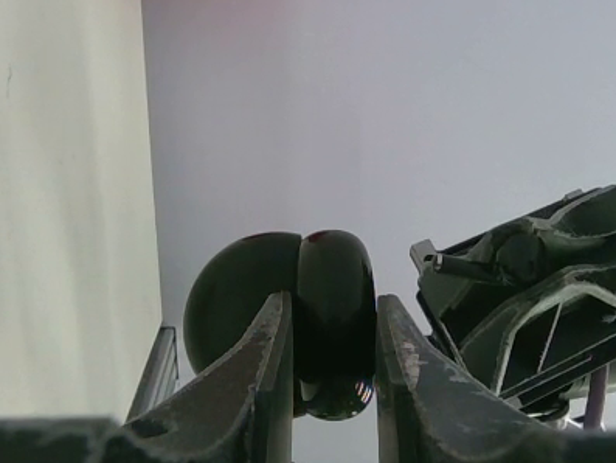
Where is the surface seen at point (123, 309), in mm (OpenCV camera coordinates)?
(-165, 70, 554)

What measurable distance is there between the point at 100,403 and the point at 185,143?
0.365 metres

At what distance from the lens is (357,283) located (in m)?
0.144

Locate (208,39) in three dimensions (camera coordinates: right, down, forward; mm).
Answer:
(-116, -225, 715)

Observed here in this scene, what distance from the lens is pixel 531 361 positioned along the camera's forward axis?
0.745ft

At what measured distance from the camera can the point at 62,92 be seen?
15.51 inches

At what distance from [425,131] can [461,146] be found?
0.174 ft

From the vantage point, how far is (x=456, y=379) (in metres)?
0.090

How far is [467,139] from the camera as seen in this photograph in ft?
2.544

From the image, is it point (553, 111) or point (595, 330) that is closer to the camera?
point (595, 330)

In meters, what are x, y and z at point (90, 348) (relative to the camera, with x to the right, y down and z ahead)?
(-0.158, 0.085, 0.452)

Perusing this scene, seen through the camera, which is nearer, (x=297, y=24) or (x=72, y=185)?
(x=72, y=185)

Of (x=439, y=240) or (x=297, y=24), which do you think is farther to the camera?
(x=439, y=240)

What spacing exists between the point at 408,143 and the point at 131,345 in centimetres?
41.5

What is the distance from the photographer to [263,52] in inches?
28.49

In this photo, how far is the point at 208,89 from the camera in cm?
73.2

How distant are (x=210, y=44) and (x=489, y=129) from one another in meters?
0.367

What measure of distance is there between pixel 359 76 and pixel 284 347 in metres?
0.673

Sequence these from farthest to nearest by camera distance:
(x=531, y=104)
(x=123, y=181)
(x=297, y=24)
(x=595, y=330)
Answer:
(x=531, y=104), (x=297, y=24), (x=123, y=181), (x=595, y=330)

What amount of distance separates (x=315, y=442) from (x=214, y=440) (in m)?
0.832

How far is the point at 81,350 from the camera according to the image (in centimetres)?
43.0

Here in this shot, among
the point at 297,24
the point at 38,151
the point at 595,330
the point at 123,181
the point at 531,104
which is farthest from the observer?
the point at 531,104

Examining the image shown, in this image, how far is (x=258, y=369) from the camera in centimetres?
9.5
